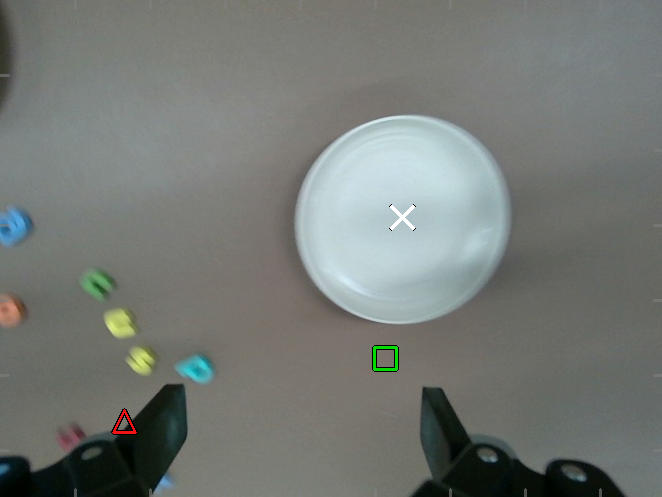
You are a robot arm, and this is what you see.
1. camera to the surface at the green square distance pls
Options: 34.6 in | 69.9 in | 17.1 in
17.1 in
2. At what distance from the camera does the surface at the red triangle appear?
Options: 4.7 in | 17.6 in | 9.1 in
17.6 in
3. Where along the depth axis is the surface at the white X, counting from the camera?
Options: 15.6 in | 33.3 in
15.6 in
